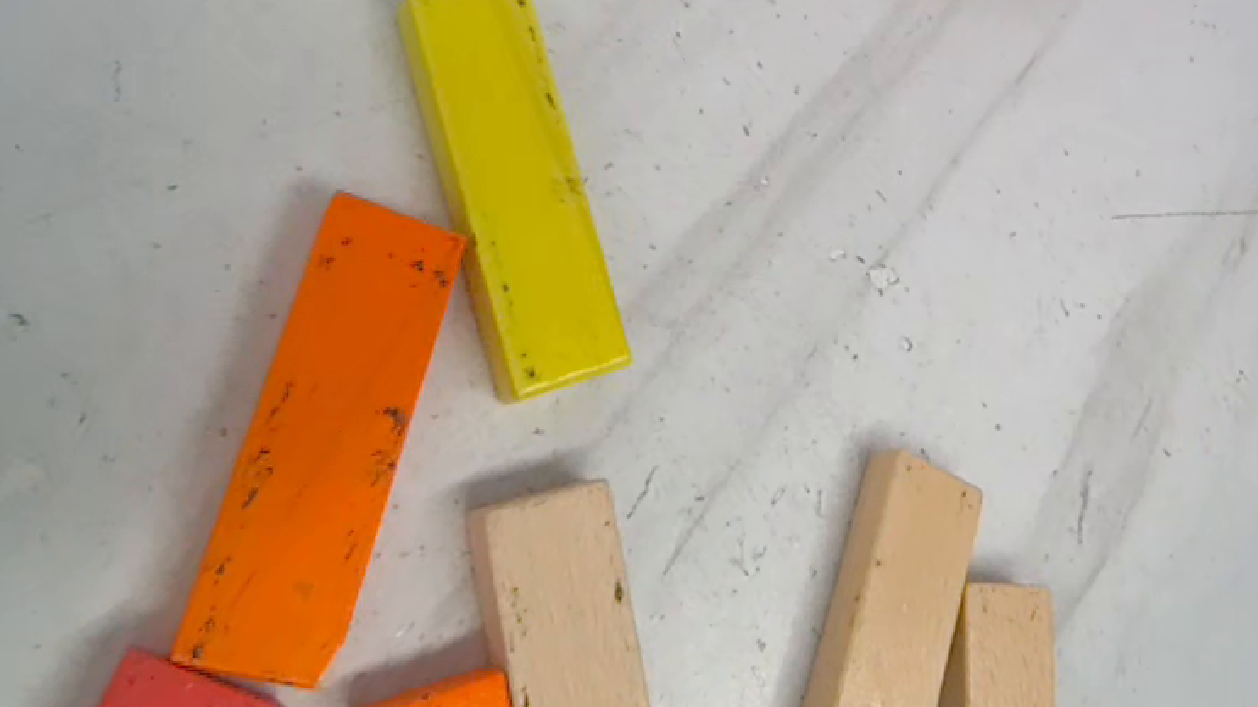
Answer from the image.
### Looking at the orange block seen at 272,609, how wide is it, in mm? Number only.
29

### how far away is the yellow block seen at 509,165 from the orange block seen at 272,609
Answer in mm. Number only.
96

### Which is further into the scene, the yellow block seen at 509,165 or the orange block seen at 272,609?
yellow block

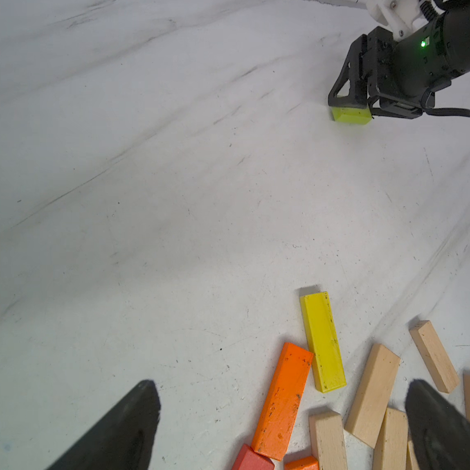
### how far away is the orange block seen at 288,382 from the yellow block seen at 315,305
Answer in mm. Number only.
74

